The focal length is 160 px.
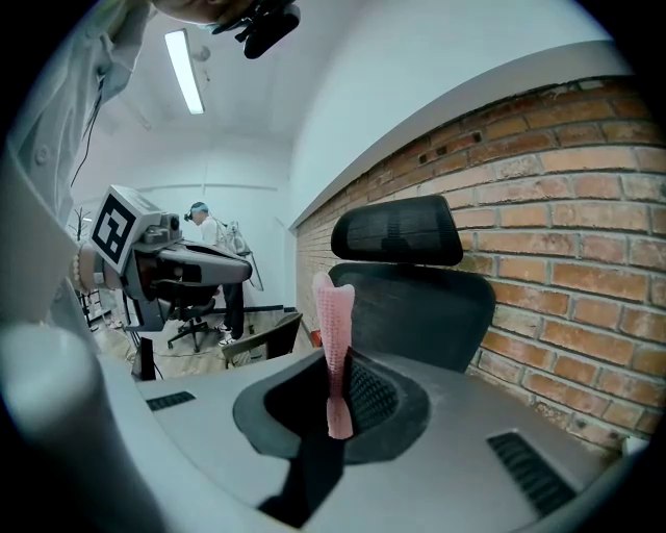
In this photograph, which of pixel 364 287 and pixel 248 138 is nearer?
pixel 364 287

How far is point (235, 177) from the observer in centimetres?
224.7

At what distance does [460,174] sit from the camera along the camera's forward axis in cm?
34.7

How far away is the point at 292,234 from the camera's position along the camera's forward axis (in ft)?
8.708

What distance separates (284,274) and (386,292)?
248.4 centimetres

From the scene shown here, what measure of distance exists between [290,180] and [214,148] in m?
1.669

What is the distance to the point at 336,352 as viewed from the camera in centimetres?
8.9

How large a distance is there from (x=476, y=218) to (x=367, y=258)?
33.6 centimetres

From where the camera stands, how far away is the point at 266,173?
2440 mm

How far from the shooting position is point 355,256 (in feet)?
1.674

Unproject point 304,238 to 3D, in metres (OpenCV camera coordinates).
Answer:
(-0.432, -0.411, 2.098)

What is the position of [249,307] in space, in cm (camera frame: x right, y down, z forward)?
(-153.7, 68.6, 253.4)

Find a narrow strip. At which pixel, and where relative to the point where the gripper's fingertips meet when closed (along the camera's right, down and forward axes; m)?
(335, 343), offset (0.007, -0.009, -0.018)

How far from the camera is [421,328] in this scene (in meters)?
0.379

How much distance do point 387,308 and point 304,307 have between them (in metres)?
1.813

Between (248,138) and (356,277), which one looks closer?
(356,277)

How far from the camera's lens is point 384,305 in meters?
0.470

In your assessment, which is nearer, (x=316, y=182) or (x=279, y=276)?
(x=316, y=182)
